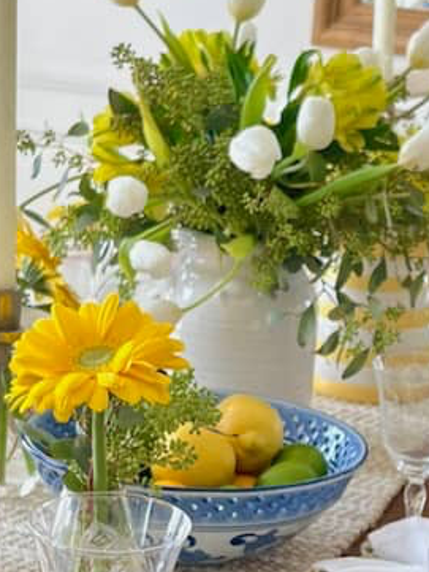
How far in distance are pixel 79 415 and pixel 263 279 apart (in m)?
0.35

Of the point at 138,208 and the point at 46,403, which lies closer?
the point at 46,403

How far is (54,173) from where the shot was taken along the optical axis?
11.8ft

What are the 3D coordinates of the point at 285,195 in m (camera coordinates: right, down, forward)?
(0.06, -0.08, 1.42)

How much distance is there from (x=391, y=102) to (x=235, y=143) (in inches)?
8.6

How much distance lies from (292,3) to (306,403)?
191 centimetres

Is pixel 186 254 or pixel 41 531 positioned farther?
pixel 186 254

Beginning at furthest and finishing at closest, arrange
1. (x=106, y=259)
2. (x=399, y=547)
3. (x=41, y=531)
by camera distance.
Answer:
(x=106, y=259) → (x=399, y=547) → (x=41, y=531)

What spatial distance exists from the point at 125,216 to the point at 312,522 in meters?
0.32

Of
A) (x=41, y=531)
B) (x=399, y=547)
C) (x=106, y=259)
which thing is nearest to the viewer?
(x=41, y=531)

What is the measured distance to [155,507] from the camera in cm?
100

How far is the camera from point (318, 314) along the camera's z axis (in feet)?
5.66

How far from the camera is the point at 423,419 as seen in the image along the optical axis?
131 cm

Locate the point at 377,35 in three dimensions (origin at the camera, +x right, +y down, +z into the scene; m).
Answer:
(0.17, -0.26, 1.72)

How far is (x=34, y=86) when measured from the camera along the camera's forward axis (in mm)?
3553

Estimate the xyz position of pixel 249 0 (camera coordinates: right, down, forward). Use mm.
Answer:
(31, -257, 1491)

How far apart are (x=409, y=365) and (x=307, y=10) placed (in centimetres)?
210

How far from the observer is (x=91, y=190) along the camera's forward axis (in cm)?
148

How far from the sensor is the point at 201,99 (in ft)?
4.72

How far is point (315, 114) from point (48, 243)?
0.88 feet

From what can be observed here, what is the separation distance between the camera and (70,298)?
131 centimetres

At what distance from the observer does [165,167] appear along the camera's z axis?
1.43 meters
